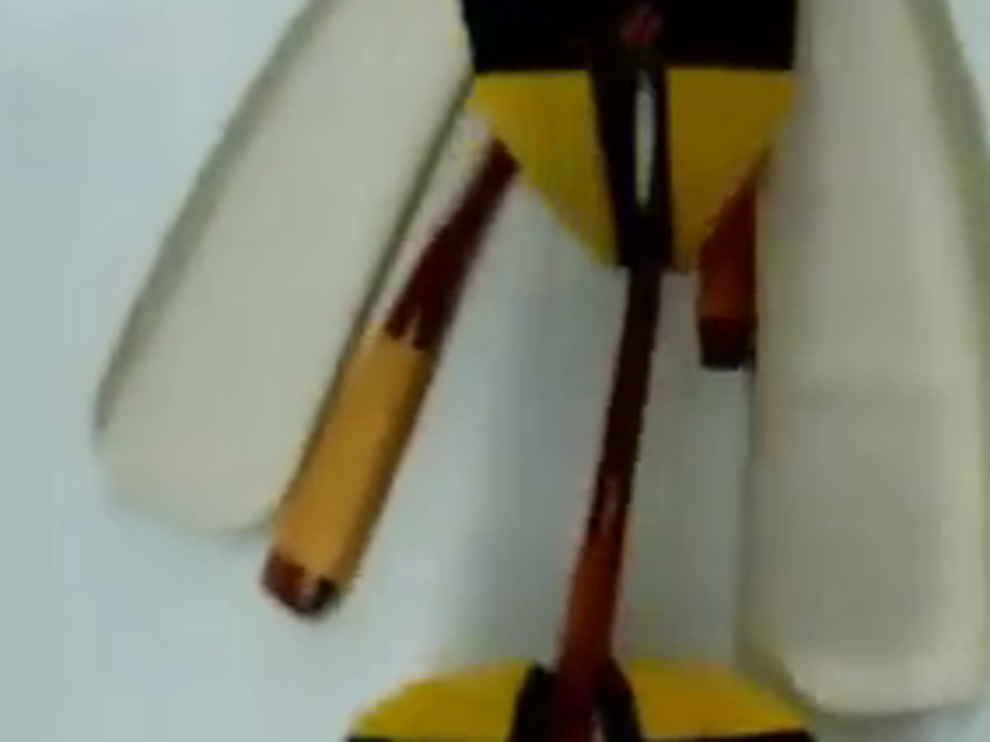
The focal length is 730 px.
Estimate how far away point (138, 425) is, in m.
0.137
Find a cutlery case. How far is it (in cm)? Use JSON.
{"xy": [264, 264], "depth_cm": 14.9}
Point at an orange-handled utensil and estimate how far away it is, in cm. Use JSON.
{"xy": [358, 428], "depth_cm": 13.0}
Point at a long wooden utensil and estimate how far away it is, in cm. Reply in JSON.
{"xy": [606, 456], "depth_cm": 12.9}
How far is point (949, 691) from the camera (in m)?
0.114
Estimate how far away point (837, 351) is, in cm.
13.9
